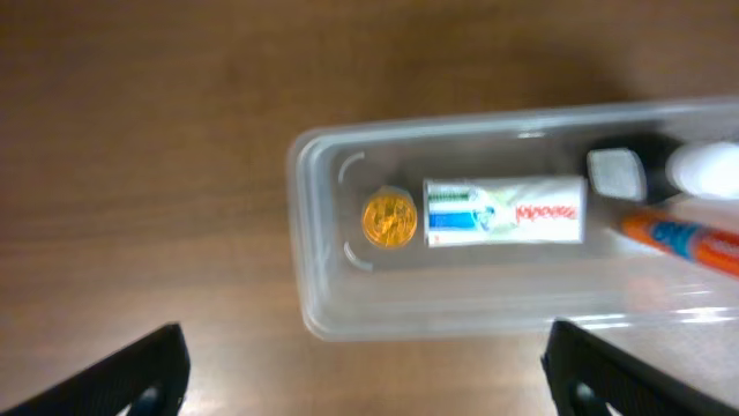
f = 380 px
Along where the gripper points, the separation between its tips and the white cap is 133 mm.
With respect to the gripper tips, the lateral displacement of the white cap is 192 mm to the right.
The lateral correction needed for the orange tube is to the right.
